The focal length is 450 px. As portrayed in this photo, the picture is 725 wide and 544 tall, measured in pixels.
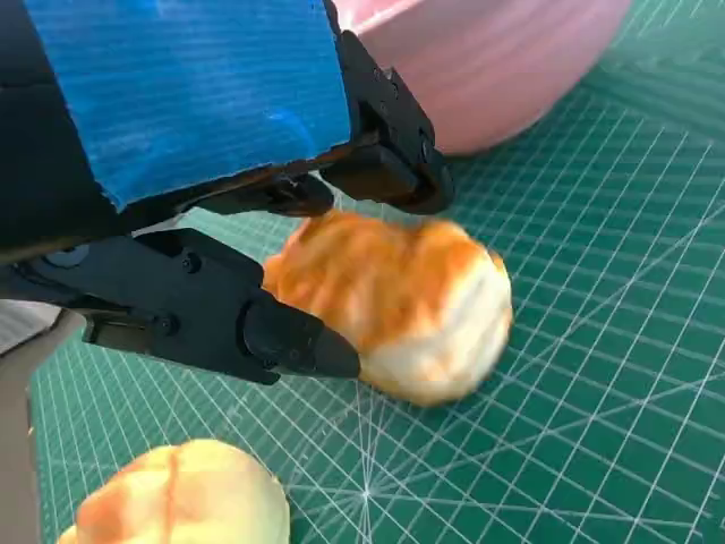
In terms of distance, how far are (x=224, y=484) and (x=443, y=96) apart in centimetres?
15.8

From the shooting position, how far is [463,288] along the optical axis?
133 mm

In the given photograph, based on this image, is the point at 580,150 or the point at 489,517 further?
the point at 580,150

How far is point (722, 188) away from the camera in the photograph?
151 mm

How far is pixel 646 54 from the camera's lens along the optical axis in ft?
0.716

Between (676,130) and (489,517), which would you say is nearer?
(489,517)

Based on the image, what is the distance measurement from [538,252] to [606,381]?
0.197 feet

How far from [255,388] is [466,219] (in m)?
0.128

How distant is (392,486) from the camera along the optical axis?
0.144m

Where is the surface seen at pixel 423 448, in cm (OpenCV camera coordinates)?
(2.1, 5.8, 14.7)

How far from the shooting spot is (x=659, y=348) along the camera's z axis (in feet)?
0.421

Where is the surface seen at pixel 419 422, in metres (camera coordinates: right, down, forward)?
(0.020, 0.051, 0.154)

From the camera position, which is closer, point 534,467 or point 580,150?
point 534,467

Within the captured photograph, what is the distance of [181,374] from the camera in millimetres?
252

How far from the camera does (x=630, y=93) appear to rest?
0.206m

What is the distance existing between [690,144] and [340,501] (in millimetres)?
186

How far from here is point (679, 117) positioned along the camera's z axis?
0.181 m

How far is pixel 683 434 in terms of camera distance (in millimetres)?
112

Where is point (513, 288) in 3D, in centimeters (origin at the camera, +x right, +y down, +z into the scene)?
(5.8, 0.5, 16.9)

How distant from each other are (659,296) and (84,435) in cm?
30.3

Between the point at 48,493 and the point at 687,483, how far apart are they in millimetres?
296
